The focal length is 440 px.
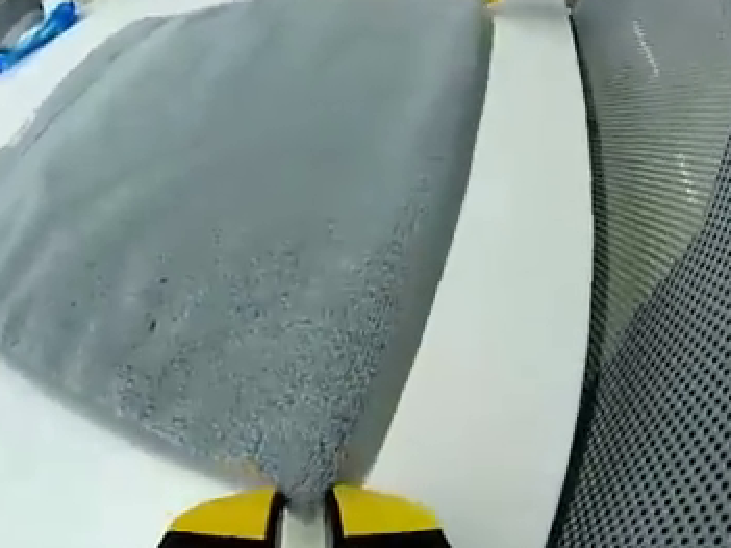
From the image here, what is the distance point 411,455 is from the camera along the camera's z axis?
126mm

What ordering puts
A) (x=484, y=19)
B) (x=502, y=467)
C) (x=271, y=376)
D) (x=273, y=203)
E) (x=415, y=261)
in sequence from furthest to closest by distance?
(x=484, y=19)
(x=273, y=203)
(x=415, y=261)
(x=271, y=376)
(x=502, y=467)

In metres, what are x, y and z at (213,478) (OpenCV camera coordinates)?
(-0.048, 0.066, 0.125)

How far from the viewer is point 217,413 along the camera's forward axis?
137 millimetres

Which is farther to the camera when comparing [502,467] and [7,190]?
[7,190]

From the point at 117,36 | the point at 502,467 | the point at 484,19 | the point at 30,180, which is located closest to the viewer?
the point at 502,467

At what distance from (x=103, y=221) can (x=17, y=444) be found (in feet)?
0.393

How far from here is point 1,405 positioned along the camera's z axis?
0.475 ft

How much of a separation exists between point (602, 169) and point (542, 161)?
1.38 inches

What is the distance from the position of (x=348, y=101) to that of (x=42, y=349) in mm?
198

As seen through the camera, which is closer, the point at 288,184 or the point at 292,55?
the point at 288,184

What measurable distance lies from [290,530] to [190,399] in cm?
5.8

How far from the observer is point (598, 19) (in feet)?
0.818

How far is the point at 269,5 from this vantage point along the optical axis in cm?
32.9

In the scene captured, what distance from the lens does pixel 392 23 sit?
0.916 feet

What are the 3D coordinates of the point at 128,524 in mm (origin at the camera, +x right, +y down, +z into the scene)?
(-79, 86, 117)

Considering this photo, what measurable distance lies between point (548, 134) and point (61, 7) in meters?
0.700

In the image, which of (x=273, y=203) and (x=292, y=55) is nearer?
(x=273, y=203)

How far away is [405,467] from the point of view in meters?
0.124

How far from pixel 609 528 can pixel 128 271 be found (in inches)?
8.20

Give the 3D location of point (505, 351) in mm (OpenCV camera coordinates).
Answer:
(47, 25, 142)

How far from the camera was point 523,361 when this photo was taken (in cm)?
13.9

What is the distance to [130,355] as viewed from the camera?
0.502 ft
